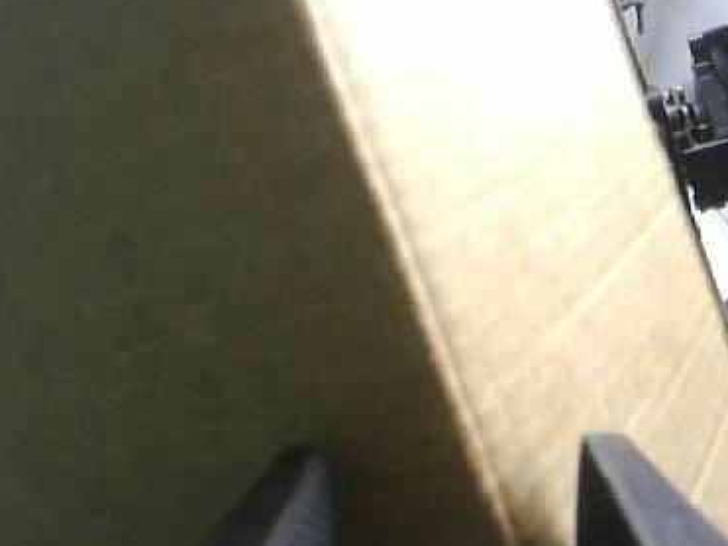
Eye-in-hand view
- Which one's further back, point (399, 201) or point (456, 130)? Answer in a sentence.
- That's point (456, 130).
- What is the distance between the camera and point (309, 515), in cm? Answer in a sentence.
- The camera is 10.2 centimeters from point (309, 515).
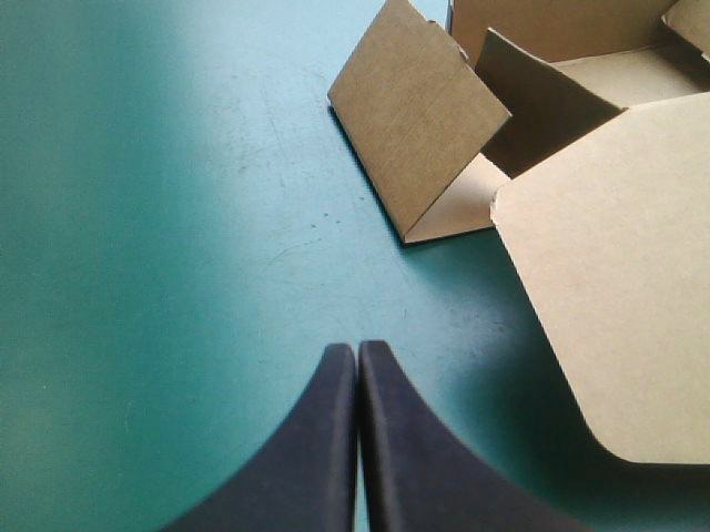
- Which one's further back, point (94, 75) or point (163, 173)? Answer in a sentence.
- That's point (94, 75).
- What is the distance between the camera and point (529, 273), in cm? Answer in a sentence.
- The camera is 22.1 centimeters from point (529, 273).
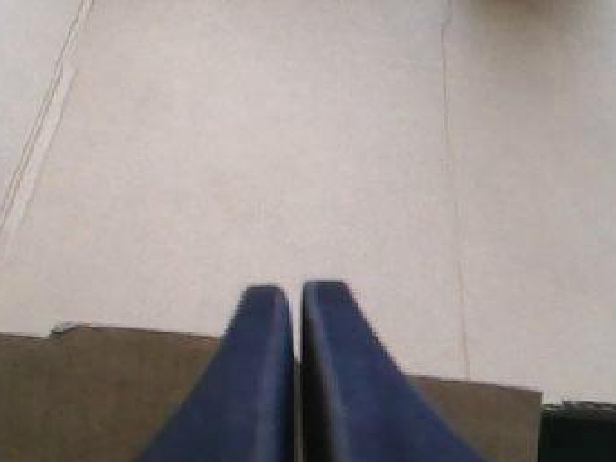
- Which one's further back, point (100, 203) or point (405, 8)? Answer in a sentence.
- That's point (405, 8).
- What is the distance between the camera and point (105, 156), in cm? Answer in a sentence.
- The camera is 31.2 centimeters from point (105, 156).
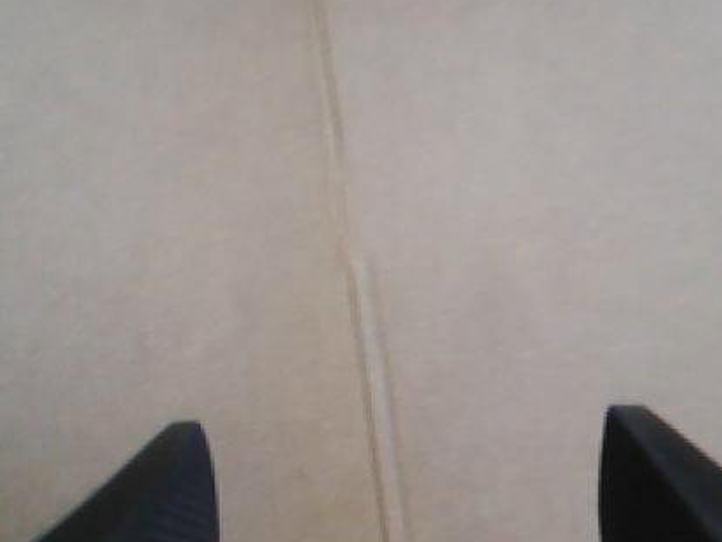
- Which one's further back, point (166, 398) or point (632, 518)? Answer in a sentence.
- That's point (166, 398).
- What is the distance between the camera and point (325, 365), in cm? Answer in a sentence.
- The camera is 25.8 centimeters from point (325, 365).
